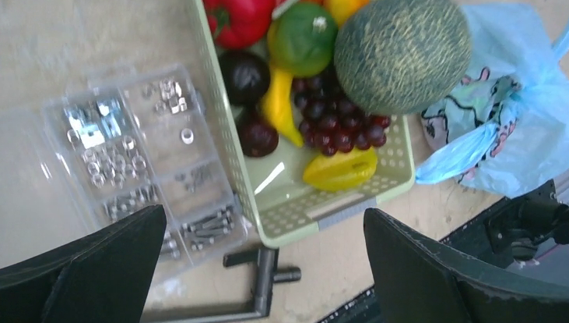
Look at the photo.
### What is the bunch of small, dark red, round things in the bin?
It looks like a bunch of red grapes.

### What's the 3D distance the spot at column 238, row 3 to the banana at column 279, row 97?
0.109 meters

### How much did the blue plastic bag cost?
I can't tell what the bag cost from a photo.

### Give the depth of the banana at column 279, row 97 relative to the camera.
0.376 meters

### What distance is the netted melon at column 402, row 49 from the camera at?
0.264 meters

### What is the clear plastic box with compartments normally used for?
It is normally used for keeping small parts sorted and stored.

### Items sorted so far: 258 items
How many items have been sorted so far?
258 items

